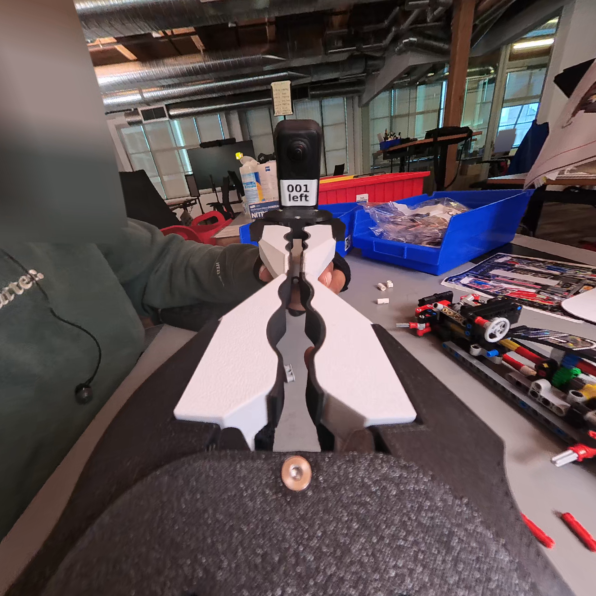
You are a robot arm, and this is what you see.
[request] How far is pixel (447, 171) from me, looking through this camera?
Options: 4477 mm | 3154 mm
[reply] 3154 mm
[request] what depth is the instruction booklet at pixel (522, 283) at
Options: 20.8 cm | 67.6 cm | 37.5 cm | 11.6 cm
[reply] 37.5 cm
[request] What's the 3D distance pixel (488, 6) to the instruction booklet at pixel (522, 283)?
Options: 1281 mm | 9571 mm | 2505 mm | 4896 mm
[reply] 4896 mm
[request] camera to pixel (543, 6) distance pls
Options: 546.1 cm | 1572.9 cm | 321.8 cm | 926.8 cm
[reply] 321.8 cm
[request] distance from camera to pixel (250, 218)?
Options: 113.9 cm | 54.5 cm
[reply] 113.9 cm
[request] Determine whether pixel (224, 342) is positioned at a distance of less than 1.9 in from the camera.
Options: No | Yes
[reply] No
